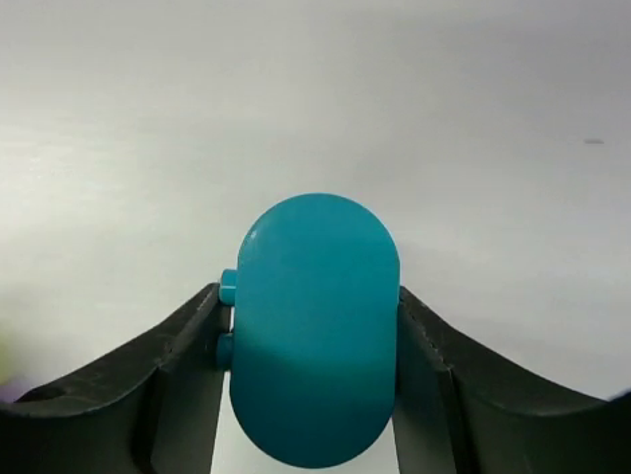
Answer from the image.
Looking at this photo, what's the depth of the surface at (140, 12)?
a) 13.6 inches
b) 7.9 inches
b
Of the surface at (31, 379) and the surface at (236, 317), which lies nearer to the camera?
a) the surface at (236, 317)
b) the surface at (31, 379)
a
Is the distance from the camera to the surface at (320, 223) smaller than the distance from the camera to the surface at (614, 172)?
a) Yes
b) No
a
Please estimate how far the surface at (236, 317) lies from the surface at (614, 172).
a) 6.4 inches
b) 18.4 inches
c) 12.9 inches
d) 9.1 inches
a
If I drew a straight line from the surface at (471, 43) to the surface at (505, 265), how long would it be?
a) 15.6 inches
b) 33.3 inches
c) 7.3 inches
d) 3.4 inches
d
